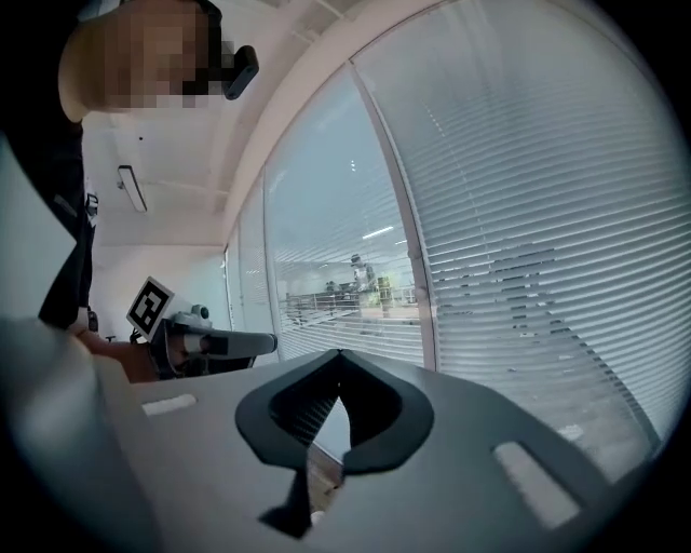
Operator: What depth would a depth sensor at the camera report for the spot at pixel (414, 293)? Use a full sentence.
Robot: The estimated depth of the spot at pixel (414, 293) from the camera is 46.0cm.
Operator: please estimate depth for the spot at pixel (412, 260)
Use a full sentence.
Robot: The picture puts the spot at pixel (412, 260) at a depth of 45.6cm.
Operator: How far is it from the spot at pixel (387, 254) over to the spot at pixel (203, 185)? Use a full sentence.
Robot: The real-world distance between the spot at pixel (387, 254) and the spot at pixel (203, 185) is approximately 387.9cm.
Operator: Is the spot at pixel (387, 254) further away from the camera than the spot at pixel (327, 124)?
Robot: no
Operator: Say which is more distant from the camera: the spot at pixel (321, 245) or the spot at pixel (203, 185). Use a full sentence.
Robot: Between the spot at pixel (321, 245) and the spot at pixel (203, 185), the more distant from the lens is the spot at pixel (203, 185).
